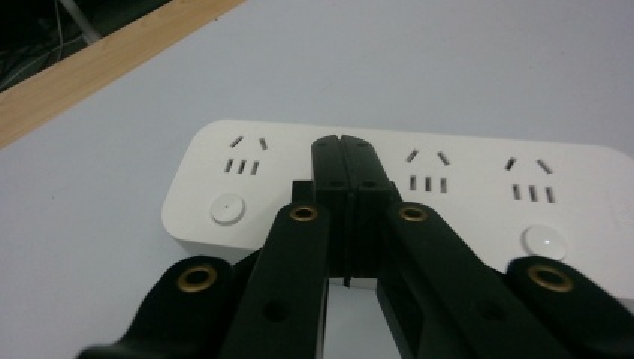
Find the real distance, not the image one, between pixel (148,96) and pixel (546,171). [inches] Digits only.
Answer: 9.4
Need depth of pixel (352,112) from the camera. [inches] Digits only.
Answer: 8.0
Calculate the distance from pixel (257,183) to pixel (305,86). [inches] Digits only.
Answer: 3.9
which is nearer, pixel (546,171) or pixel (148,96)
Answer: pixel (546,171)
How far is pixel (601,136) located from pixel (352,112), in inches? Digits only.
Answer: 5.5
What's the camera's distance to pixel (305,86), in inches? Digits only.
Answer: 8.6
